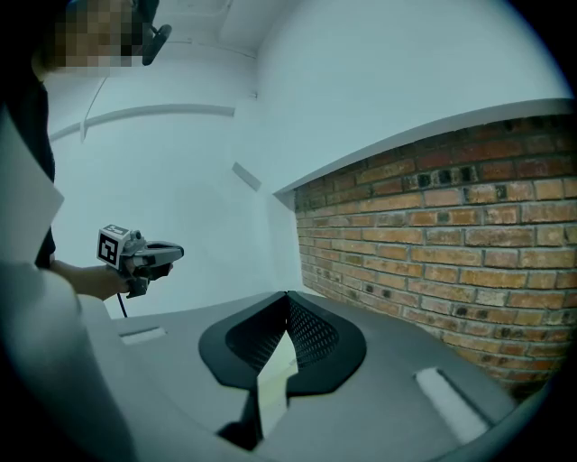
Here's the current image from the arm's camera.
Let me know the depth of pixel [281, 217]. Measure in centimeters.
91.1 centimeters, roughly.
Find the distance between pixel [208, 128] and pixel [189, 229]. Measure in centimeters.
It's about 73.4 centimeters.
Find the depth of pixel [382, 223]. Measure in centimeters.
Estimated at 45.8 centimeters.
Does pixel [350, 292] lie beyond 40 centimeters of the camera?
Yes
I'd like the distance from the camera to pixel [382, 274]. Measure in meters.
Roughly 0.469 meters from the viewpoint.
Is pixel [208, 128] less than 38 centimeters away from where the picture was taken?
No
